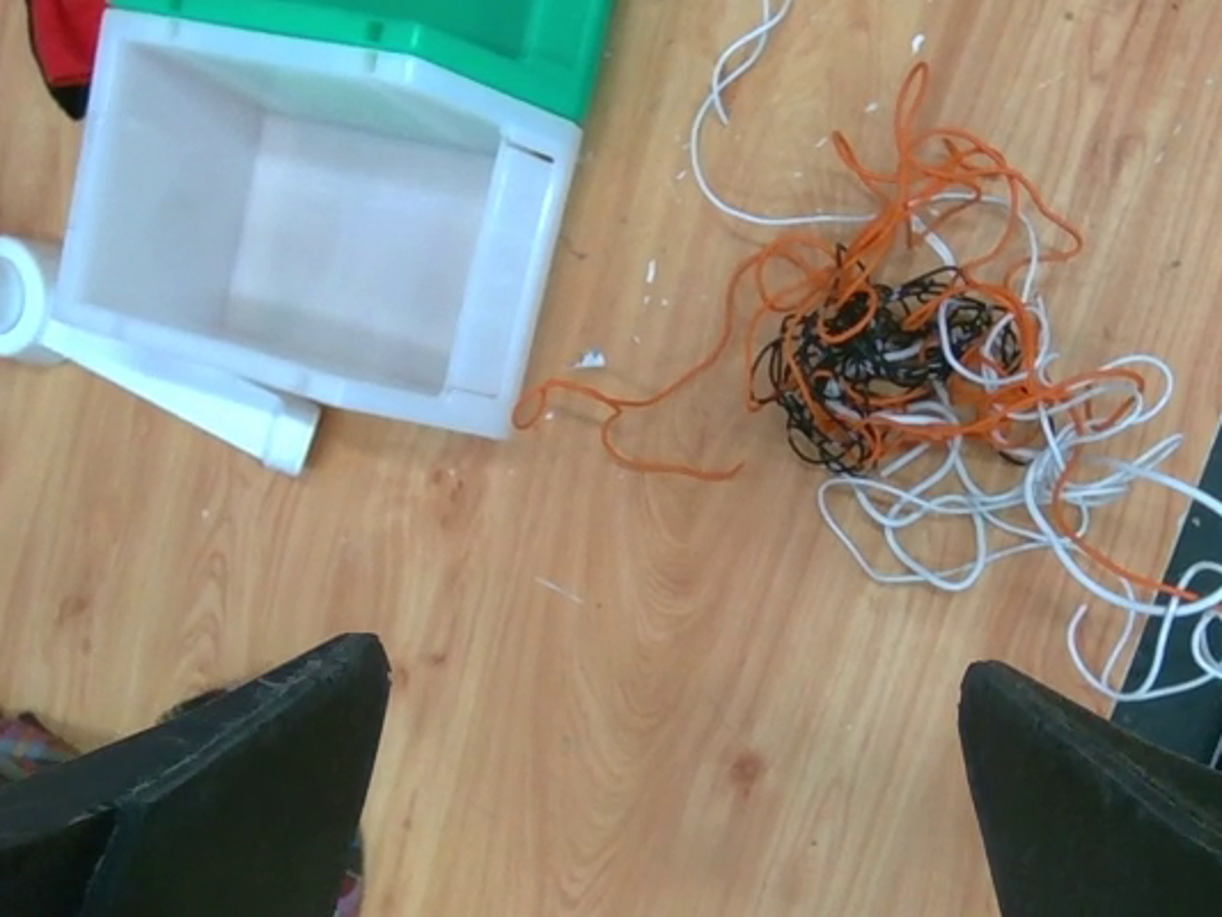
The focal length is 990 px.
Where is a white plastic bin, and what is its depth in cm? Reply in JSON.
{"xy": [315, 216], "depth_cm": 43.4}
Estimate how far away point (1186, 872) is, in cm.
8.1
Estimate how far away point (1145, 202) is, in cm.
33.1
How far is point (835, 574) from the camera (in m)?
0.37
